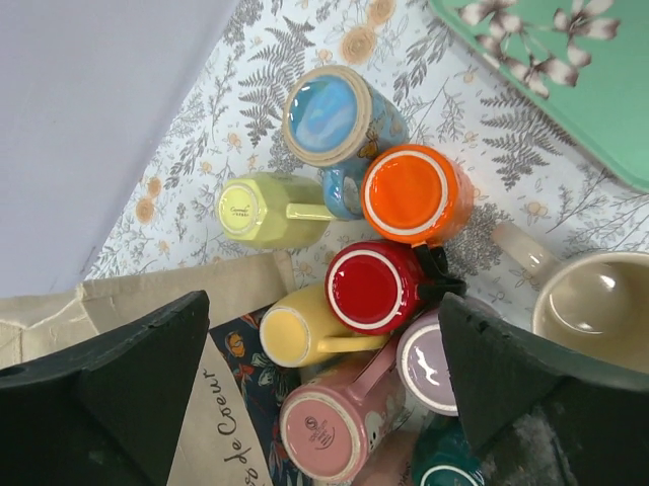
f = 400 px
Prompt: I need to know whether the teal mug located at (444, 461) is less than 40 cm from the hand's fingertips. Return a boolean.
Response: true

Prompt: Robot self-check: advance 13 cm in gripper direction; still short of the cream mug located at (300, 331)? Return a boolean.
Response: false

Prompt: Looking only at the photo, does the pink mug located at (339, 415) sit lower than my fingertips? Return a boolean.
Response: True.

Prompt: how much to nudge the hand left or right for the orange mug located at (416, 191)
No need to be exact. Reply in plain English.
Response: 7 cm right or so.

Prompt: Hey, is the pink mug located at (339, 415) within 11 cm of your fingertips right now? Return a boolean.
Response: false

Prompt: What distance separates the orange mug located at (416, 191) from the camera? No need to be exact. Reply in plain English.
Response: Maybe 32 cm.

